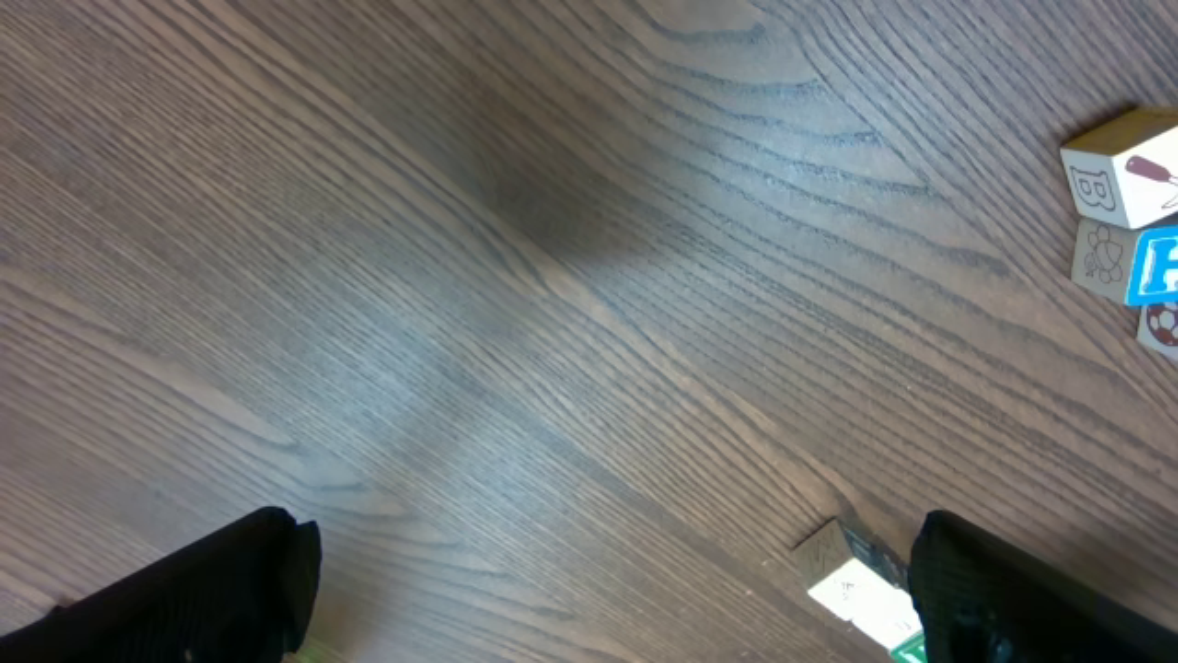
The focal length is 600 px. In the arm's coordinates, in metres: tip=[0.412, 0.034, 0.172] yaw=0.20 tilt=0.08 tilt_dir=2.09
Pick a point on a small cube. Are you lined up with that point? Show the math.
Small cube: pixel (1123, 157)
Spot straight below the gripper: (600, 257)
Offset right in the image ≈ 0.181 m
Offset up in the image ≈ 0.049 m
Image right, in the arm's axes = (cos(yaw), sin(yaw)) = (cos(0.20), sin(0.20)) = (0.980, 0.199)
Image up, in the arm's axes = (-sin(yaw), cos(yaw)) = (-0.199, 0.980)
Move = offset right × image right + offset up × image up = 0.181 × (0.980, 0.199) + 0.049 × (-0.199, 0.980) = (0.168, 0.084) m
Goal = tip + move = (0.412, 0.034) + (0.168, 0.084) = (0.580, 0.118) m
Length of the move = √(0.168² + 0.084²) = 0.188 m
Lined up (within 0.02 m)? 0.188 ≥ 0.02, so no
